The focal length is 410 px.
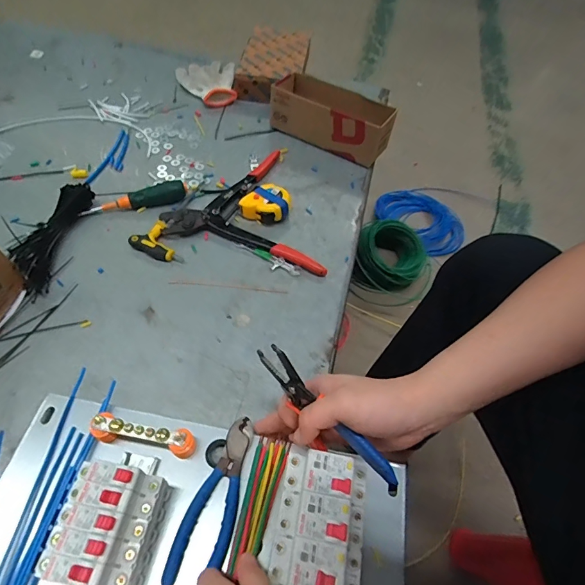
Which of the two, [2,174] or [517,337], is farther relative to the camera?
[2,174]

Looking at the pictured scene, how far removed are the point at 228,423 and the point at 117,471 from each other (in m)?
0.140

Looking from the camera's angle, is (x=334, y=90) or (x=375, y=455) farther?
(x=334, y=90)

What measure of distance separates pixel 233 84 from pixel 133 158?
296 millimetres

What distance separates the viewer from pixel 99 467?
1.175ft

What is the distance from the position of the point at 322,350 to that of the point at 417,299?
65.0 cm

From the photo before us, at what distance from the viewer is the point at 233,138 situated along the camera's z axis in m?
0.805

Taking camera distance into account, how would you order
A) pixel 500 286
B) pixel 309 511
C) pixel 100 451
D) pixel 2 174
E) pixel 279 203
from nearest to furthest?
pixel 309 511, pixel 100 451, pixel 500 286, pixel 279 203, pixel 2 174

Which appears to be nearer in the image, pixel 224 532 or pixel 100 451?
pixel 224 532

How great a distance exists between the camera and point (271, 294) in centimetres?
58.6

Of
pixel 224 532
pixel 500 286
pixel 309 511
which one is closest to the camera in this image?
pixel 309 511

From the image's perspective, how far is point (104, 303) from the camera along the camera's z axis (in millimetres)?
557

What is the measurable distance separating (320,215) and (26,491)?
535 millimetres

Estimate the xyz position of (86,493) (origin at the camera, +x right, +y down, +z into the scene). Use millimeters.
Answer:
(-175, 171, 347)

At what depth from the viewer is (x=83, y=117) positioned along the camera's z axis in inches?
32.61

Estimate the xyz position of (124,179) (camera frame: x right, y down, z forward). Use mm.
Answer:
(-298, -200, 724)

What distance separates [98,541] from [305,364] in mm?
282

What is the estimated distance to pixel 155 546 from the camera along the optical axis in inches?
15.03

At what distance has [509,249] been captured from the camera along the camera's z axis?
1.674 feet

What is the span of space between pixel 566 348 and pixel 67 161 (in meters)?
0.811

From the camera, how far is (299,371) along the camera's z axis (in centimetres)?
51.9

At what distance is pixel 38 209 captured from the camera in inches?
25.70

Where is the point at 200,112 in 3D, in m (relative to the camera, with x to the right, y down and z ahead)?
(-0.194, -0.379, 0.858)
